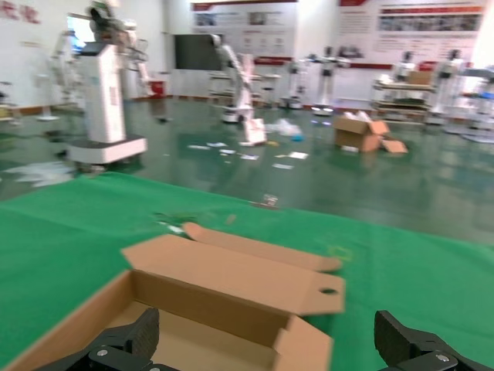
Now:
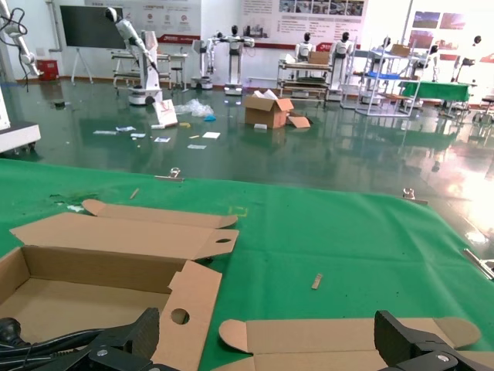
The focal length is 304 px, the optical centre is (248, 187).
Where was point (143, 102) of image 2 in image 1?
[235, 120]
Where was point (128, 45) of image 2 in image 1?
[226, 68]
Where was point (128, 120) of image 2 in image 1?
[219, 137]
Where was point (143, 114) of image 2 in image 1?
[233, 131]
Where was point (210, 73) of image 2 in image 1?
[300, 93]
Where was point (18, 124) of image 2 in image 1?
[130, 137]
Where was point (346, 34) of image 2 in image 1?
[454, 51]
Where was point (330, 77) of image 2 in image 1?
[433, 99]
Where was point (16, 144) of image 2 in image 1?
[126, 154]
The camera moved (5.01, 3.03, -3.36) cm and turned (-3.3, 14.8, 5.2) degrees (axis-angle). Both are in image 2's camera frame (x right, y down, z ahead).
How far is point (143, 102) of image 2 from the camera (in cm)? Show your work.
Match in image 1: (235, 120)
Lens distortion: small
Corrected for the turn = (235, 120) rotated by (3.3, -14.8, -5.2) degrees = (145, 103)
Disparity in x = 145 − 143 = 2 px, too small to triangulate
Depth by eye ≈ 475.8 cm
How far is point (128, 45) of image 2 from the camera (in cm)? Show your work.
Match in image 1: (226, 68)
Lens distortion: small
Corrected for the turn = (226, 68) rotated by (3.3, -14.8, -5.2) degrees = (129, 46)
Disparity in x = 129 − 128 = 1 px, too small to triangulate
Depth by eye ≈ 429.6 cm
